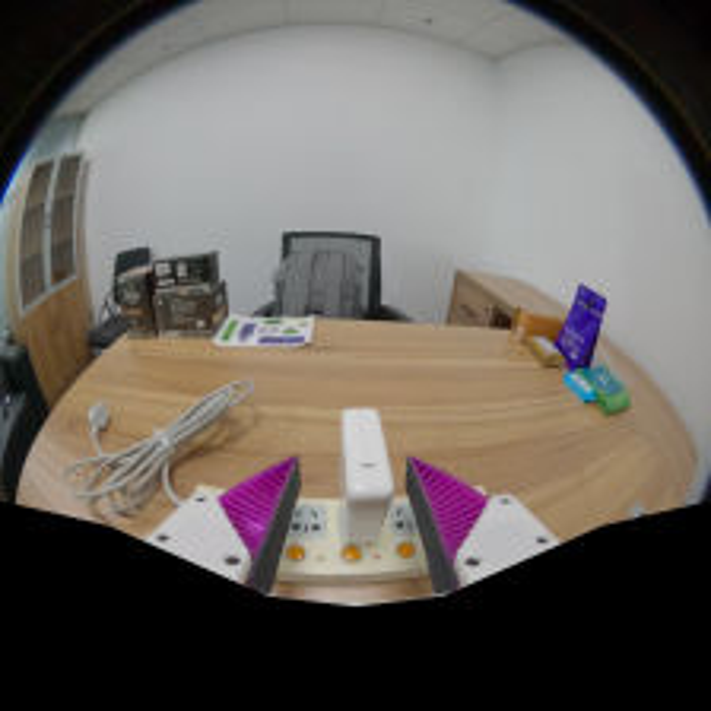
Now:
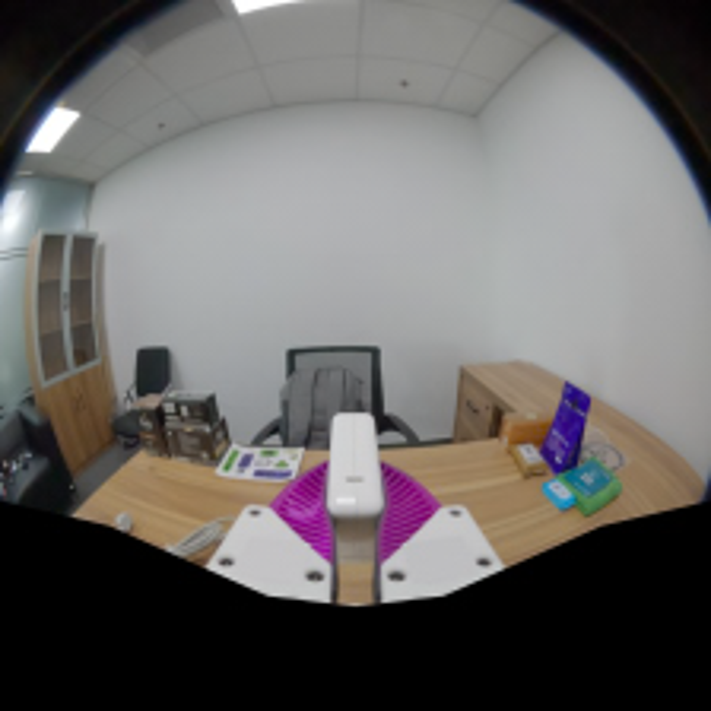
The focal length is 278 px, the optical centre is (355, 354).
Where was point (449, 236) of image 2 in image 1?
[454, 149]
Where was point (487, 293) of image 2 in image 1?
[485, 209]
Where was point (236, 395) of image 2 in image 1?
hidden
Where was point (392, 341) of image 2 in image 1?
[386, 239]
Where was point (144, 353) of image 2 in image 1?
[123, 257]
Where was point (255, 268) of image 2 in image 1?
[249, 160]
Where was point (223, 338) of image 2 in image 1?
[209, 230]
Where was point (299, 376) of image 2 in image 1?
[296, 257]
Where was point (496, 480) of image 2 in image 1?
[518, 363]
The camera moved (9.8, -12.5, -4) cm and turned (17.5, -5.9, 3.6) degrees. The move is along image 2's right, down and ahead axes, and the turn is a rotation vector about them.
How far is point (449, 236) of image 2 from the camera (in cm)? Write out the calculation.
Match in image 1: (454, 149)
Lens distortion: too large to triangulate
Depth: about 159.3 cm
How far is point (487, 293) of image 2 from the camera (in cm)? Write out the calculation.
Match in image 1: (485, 209)
Lens distortion: too large to triangulate
Depth: about 167.7 cm
